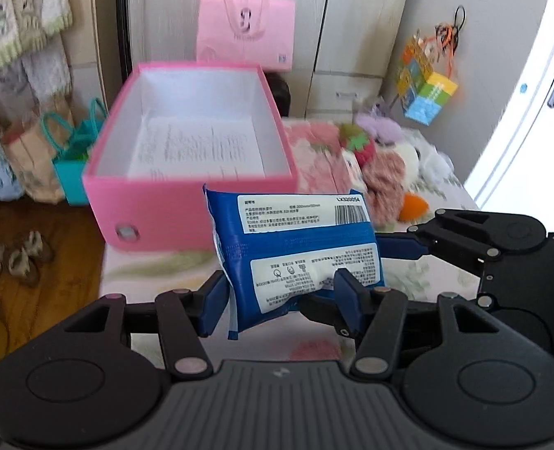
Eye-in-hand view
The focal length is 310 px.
depth from camera for the pink paper bag near (246, 29)
Options: 234.0 cm | 139.3 cm | 82.9 cm
=> 82.9 cm
depth from camera for the open pink box near (193, 206)
Options: 13.4 cm | 6.4 cm | 58.1 cm | 27.9 cm
=> 27.9 cm
depth from camera for the spot at pixel (83, 99)
Options: 36.8 cm | 61.9 cm | 104.0 cm | 174.8 cm
=> 104.0 cm
depth from camera for the spot at pixel (495, 60)
Options: 61.0 cm | 96.1 cm
=> 61.0 cm
depth from camera for the spot at pixel (383, 123)
Options: 95.6 cm | 16.9 cm | 30.1 cm | 53.7 cm
=> 53.7 cm
depth from camera for the spot at pixel (233, 132)
Options: 48.9 cm | 30.0 cm
=> 48.9 cm
